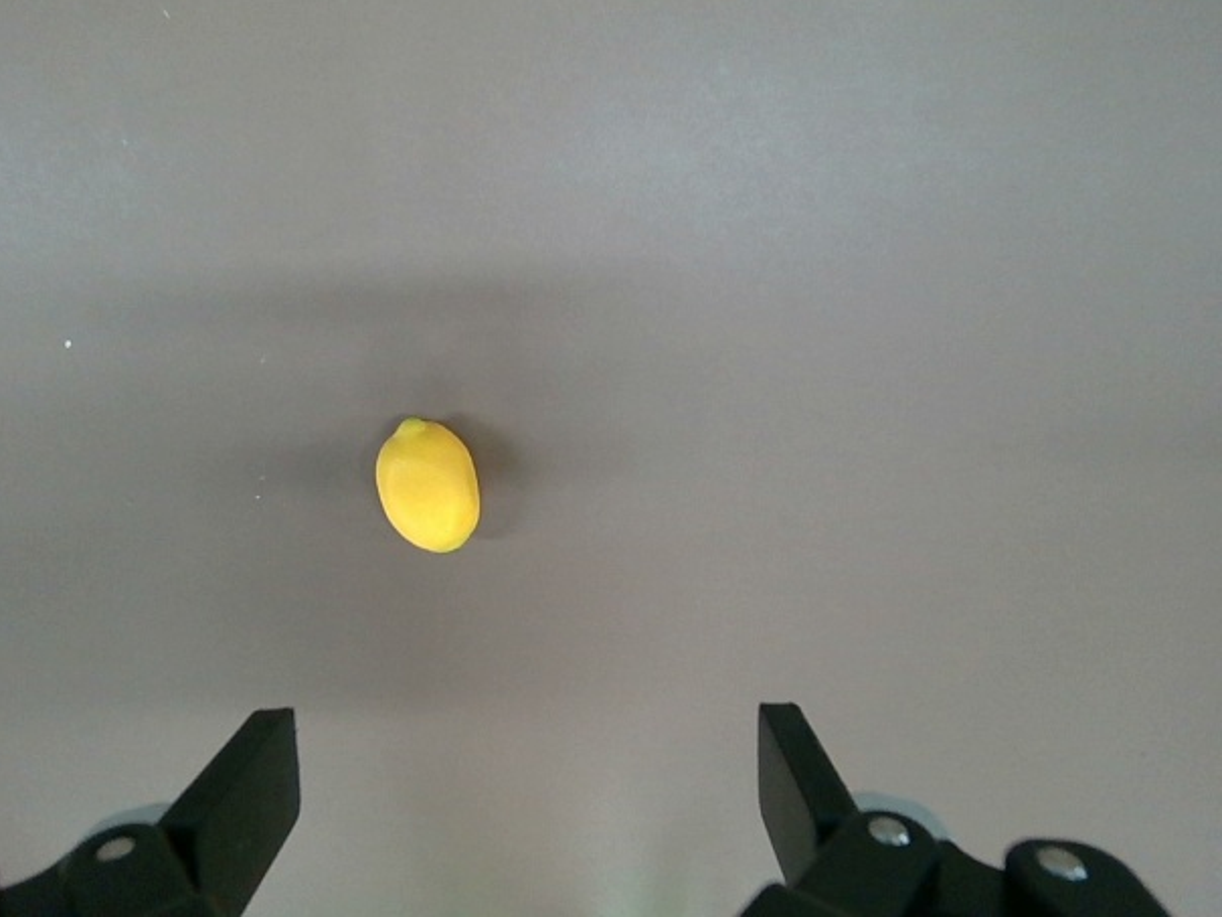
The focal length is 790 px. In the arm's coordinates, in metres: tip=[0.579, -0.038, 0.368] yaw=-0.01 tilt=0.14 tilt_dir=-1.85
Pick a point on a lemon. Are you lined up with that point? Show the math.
Lemon: pixel (427, 486)
Spot straight below the gripper: (578, 382)
Gap right in the image ≈ -0.094 m
Gap up in the image ≈ -0.055 m
Image right, in the arm's axes = (cos(yaw), sin(yaw)) = (cos(-0.01), sin(-0.01)) = (1.000, -0.010)
Image up, in the arm's axes = (-sin(yaw), cos(yaw)) = (0.010, 1.000)
Move = gap right * image right + gap up * image up = -0.094 * (1.000, -0.010) + (-0.055) * (0.010, 1.000) = (-0.095, -0.054) m
Target = tip + move = (0.579, -0.038) + (-0.095, -0.054) = (0.484, -0.092) m
Distance to move = sqrt((-0.095)^2 + (-0.054)^2) = 0.109 m
Lined up (within 0.02 m)? 0.109 >= 0.02, so no
